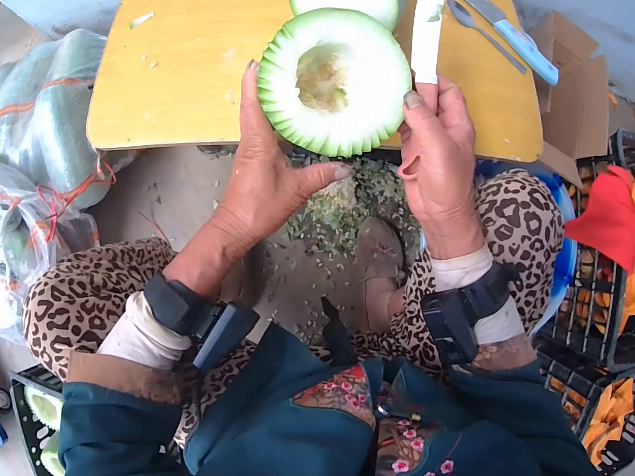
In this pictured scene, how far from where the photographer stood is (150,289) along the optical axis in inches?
9.49

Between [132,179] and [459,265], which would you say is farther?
[132,179]

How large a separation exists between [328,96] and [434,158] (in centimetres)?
13.0

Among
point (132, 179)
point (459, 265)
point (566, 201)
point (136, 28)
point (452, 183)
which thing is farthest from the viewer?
point (132, 179)

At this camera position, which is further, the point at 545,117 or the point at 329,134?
the point at 545,117

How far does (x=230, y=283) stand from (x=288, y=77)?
386 millimetres

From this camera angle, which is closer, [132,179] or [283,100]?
[283,100]

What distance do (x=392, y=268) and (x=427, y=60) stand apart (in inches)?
15.93

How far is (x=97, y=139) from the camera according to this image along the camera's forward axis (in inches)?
13.12

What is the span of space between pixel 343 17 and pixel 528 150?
29.3 cm

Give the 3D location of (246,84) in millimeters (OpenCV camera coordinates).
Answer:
(-57, -125, 245)

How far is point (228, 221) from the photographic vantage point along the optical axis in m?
0.26

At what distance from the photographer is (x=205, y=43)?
13.33 inches

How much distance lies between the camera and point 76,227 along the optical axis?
0.53 m

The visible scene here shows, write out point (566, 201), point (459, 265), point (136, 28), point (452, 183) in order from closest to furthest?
point (452, 183)
point (459, 265)
point (136, 28)
point (566, 201)

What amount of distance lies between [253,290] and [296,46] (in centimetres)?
48.6

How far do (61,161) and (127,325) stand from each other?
38.9cm

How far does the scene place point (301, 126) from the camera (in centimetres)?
24.9

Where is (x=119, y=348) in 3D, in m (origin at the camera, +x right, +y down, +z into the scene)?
(-0.155, 0.087, 0.216)

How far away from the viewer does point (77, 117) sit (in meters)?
0.41

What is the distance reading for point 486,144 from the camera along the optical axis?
1.169ft

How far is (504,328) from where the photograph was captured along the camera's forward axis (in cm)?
25.8

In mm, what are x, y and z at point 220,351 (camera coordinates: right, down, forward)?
(-83, 99, 267)
